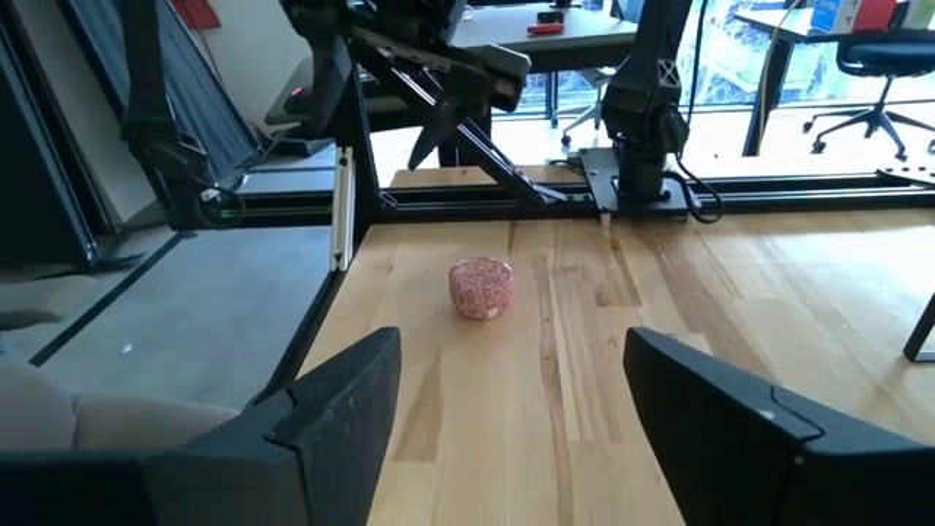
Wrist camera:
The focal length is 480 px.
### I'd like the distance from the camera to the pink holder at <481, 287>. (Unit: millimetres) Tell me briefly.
The pink holder at <481, 287> sits about 442 millimetres away.

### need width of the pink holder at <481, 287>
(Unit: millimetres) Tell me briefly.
Roughly 60 millimetres.

